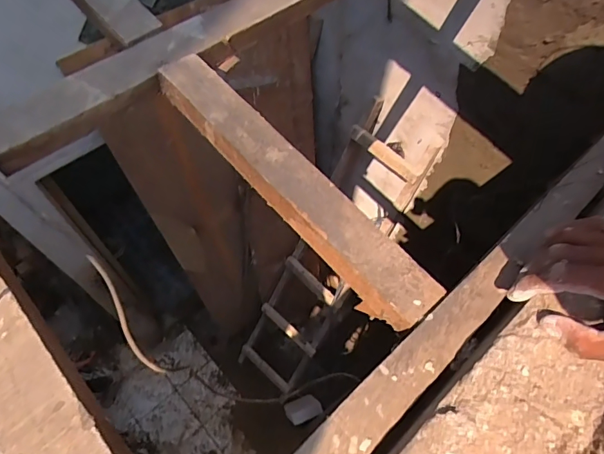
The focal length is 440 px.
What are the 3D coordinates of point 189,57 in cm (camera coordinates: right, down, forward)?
(-14.2, -21.4, 56.1)

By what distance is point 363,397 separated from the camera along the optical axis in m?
0.36

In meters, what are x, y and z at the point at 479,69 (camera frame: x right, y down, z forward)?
(0.567, -0.501, 1.379)

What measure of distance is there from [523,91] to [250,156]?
1.17m

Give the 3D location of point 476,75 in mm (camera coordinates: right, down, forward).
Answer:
(553, -482, 1372)

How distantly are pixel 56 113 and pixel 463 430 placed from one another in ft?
1.75

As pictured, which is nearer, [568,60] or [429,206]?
[568,60]

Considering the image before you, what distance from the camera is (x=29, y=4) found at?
4.121 ft

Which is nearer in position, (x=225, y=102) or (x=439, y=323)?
(x=439, y=323)

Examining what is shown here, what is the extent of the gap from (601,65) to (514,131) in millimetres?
340

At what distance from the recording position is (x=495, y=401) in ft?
1.03

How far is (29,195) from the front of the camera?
160.6 centimetres

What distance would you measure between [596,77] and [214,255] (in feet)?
6.10

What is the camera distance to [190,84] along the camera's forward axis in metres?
0.53

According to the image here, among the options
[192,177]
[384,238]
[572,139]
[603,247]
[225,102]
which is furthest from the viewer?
[192,177]

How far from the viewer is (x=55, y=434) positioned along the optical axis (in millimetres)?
314

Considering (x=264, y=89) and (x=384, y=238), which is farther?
(x=264, y=89)

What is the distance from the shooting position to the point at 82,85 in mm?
532

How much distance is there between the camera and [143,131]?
1652 millimetres

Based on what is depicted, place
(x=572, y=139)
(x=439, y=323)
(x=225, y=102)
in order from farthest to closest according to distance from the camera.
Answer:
(x=572, y=139) > (x=225, y=102) > (x=439, y=323)

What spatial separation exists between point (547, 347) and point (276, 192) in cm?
28.6

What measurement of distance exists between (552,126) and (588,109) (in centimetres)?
11.9

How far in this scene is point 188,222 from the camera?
6.972 ft
